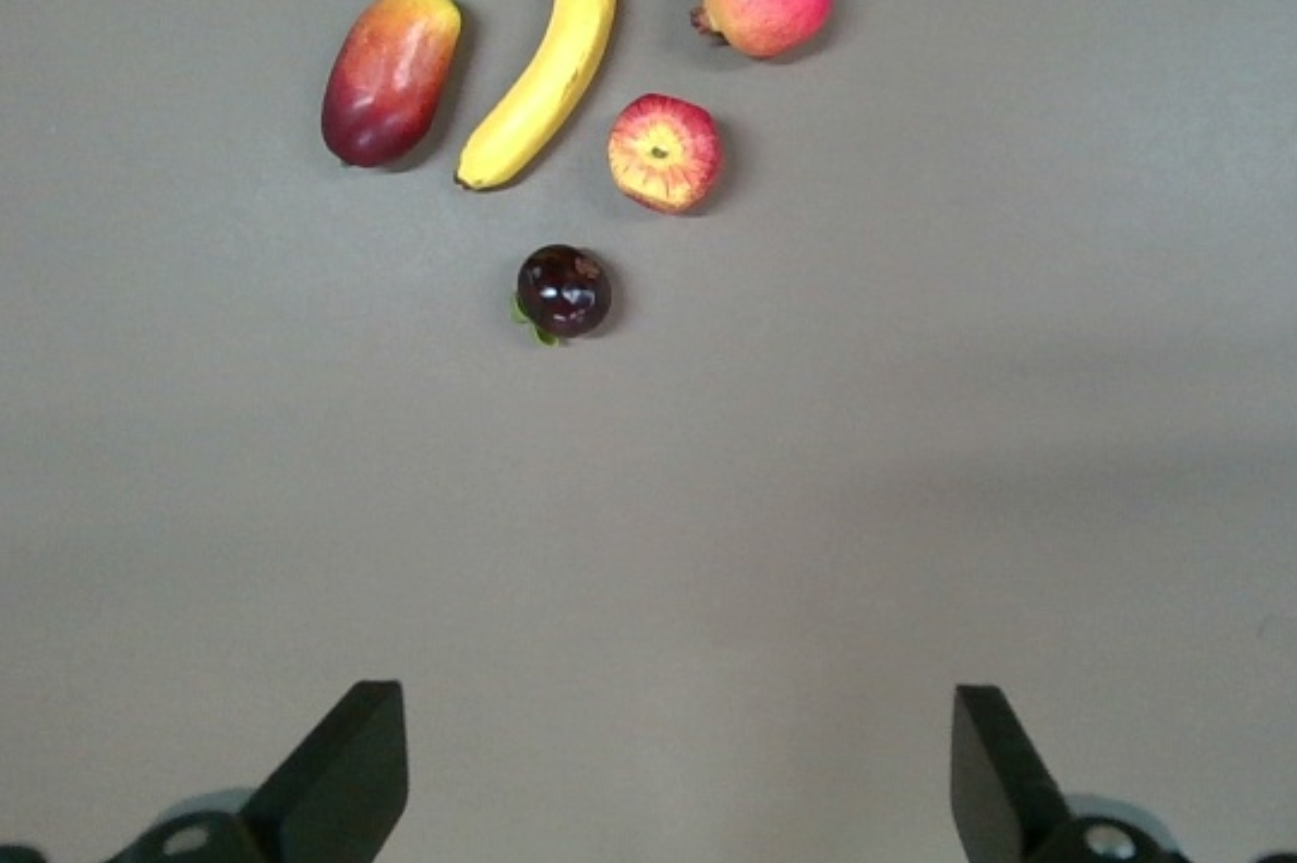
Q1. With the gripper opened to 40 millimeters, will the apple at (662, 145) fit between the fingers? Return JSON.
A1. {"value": false}

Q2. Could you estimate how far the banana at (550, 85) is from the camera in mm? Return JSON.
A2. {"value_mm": 581}

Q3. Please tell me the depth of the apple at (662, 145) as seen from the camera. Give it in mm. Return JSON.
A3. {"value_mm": 559}

